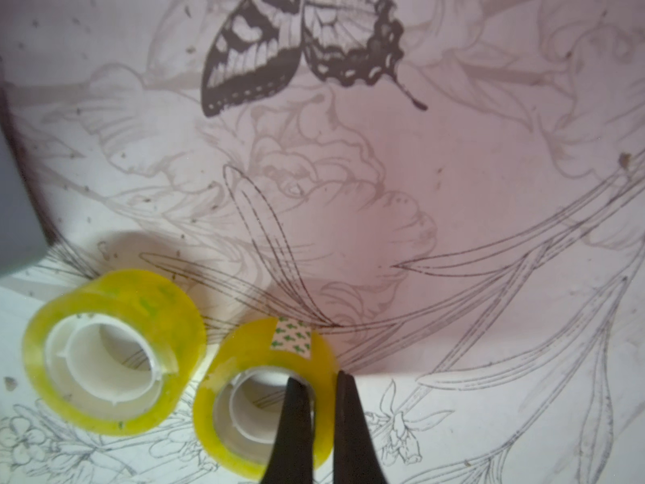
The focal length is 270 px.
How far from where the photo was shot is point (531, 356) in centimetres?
10.1

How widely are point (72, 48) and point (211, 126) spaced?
43mm

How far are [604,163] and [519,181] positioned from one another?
0.027 m

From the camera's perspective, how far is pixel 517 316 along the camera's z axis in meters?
0.097

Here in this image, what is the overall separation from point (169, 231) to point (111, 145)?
0.096 ft

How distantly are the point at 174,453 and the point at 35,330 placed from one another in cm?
7.1

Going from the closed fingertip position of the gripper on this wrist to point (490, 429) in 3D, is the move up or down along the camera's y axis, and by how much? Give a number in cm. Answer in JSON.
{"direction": "down", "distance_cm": 2.2}

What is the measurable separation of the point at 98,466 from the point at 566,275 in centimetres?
19.9

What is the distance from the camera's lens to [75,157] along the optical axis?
0.286 feet

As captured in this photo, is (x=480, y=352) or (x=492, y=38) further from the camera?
(x=480, y=352)

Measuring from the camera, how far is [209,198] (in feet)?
0.293

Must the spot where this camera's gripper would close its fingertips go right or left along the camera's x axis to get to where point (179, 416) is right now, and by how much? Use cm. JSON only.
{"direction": "left", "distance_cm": 6.1}

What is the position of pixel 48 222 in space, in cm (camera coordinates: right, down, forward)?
(-9.2, -0.6, 9.3)

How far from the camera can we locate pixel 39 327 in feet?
0.274

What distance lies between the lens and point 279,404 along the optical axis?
108mm

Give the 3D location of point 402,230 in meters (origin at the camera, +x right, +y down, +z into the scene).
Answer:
(0.027, -0.004, 0.090)

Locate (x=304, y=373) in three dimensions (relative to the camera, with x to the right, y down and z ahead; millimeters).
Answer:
(-5, 37, 84)

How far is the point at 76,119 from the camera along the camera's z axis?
0.084 metres

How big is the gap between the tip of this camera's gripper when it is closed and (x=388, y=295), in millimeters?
38

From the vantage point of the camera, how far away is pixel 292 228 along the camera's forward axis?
0.298 feet

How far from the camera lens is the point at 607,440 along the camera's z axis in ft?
0.359

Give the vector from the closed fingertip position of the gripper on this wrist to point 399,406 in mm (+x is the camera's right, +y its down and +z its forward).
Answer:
(28, 11, 12)

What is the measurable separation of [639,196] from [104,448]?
21.8cm
